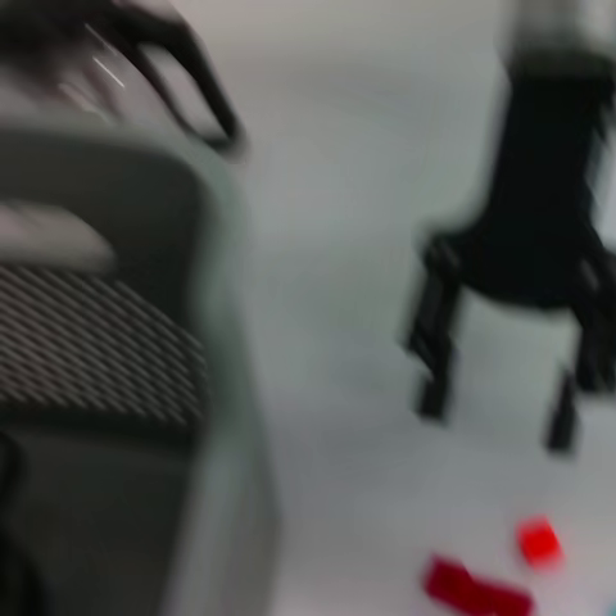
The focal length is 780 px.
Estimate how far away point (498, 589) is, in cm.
35.6
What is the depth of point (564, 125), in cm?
30.0
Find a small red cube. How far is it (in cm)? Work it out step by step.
Position in the image: (540, 548)
Endpoints: (529, 520), (547, 565)
Apparent size = sqrt((547 - 529)^2 + (565 - 520)^2) = 48 px
Real size ≈ 2.3 cm
Distance from the camera = focal length * real size / apparent size = 780 * 2.3 / 48 = 37.4 cm
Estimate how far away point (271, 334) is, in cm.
45.4
